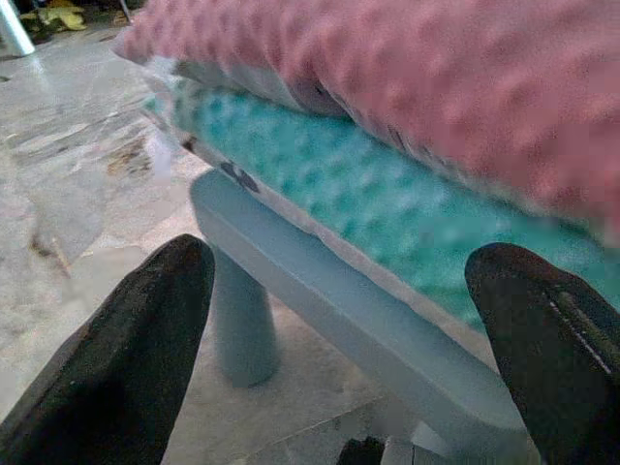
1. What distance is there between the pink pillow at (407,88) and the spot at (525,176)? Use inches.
About 2.0 in
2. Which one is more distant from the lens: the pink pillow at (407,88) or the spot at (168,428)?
The pink pillow at (407,88)
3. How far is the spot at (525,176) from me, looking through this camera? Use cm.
About 12.4 cm
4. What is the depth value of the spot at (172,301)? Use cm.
About 7.4 cm
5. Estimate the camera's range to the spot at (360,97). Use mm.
About 166 mm
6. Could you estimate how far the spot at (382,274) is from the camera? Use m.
About 0.200 m
